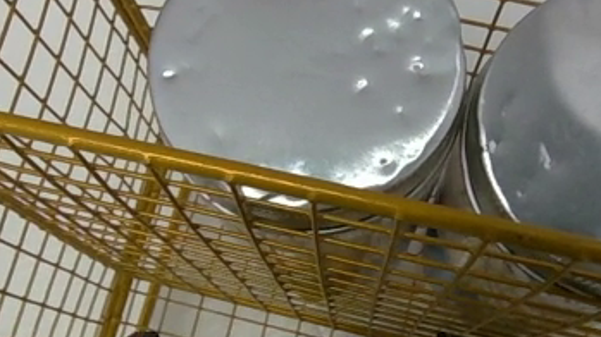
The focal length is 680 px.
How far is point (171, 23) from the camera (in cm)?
12.2
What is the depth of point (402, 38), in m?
0.118
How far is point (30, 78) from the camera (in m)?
0.335
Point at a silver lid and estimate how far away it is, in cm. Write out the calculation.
Location: (309, 57)
Edge pixels: (163, 12), (464, 78)
Size in the image = sqrt((464 - 163)^2 + (78 - 12)^2) = 308 px
Actual size: about 5.5 cm
Distance from the camera = focal length * actual size / size in the image = 680 * 5.5 / 308 = 12.1 cm
